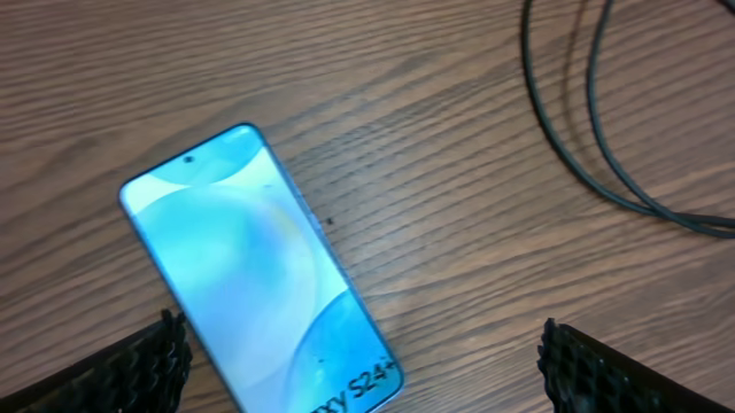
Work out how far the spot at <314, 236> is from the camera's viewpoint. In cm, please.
Approximately 18.8 centimetres.
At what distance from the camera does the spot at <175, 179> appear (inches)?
Approximately 7.1 inches.
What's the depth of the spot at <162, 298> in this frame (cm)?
Approximately 18.1 centimetres.
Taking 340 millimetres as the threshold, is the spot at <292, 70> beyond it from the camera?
No.
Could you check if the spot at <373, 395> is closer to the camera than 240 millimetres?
Yes.
